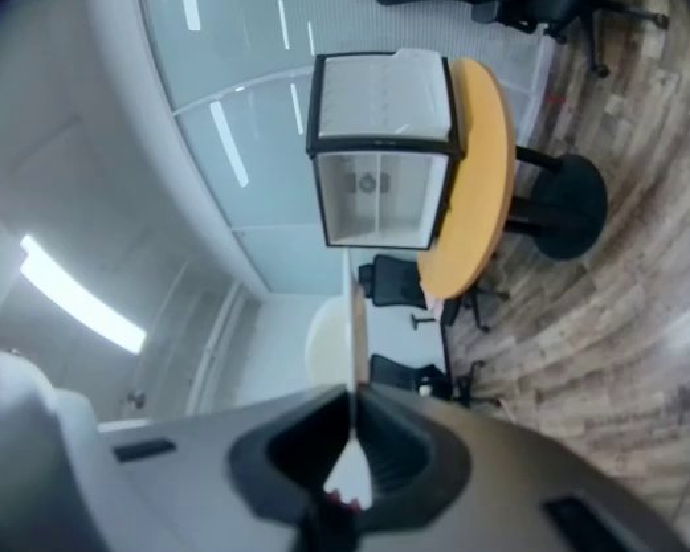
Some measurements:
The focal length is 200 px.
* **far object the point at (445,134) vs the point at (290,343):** the point at (290,343)
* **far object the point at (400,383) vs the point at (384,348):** the point at (384,348)
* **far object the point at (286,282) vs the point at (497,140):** the point at (286,282)
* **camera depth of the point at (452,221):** 2 feet
